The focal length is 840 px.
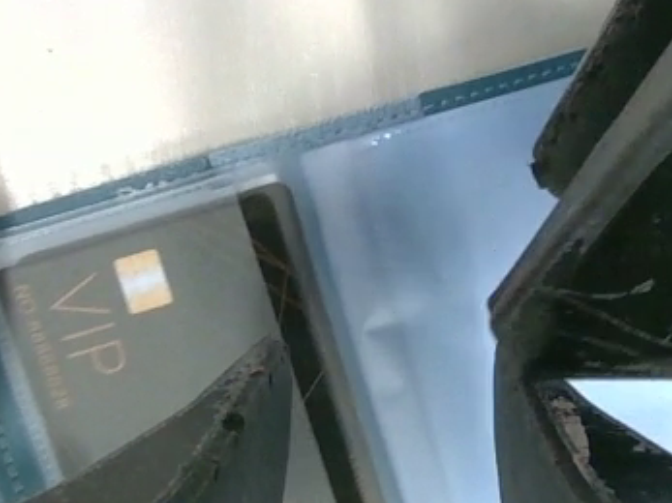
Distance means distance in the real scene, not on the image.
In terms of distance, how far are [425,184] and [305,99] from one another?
30mm

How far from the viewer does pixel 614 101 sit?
122 millimetres

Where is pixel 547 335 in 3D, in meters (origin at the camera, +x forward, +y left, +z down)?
(0.106, -0.027, 0.011)

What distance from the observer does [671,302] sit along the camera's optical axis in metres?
0.095

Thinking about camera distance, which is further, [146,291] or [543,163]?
[146,291]

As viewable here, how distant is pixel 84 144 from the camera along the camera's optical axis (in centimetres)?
16.7

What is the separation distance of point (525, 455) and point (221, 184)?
83 millimetres

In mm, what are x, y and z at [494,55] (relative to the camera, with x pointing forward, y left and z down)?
(167, -32, -40)

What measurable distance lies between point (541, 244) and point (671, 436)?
0.279 ft

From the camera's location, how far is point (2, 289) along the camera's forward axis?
164 mm

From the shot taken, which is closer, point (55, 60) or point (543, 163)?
point (543, 163)

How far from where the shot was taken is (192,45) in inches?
6.52

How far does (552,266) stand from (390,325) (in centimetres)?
6.8

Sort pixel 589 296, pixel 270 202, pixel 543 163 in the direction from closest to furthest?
pixel 589 296 < pixel 543 163 < pixel 270 202

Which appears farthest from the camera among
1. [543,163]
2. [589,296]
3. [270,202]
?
[270,202]

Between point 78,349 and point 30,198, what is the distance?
0.102ft

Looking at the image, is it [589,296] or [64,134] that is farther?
[64,134]

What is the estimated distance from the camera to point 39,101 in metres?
0.166

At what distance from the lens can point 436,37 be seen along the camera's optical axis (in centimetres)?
16.6

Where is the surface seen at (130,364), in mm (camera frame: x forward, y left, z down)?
(164, 39, 22)

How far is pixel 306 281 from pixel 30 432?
0.199 feet

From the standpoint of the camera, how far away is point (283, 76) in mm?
167

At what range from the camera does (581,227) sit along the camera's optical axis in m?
0.092
